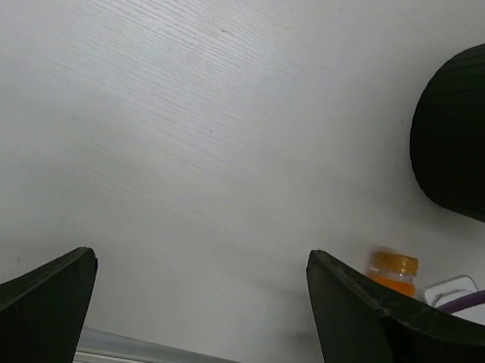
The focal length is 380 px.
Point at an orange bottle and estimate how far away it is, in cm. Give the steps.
Position in the image: (392, 269)
Edges: (369, 267), (412, 277)
Apparent size = √((412 − 369)² + (277 − 267)²) = 44 px
Physical size ≈ 4.6 cm
Depth = focal length × physical size ÷ apparent size = 380 × 4.6 ÷ 44 = 39.7 cm
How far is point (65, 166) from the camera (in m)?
0.32
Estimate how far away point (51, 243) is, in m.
0.33
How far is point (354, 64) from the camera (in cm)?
37.0
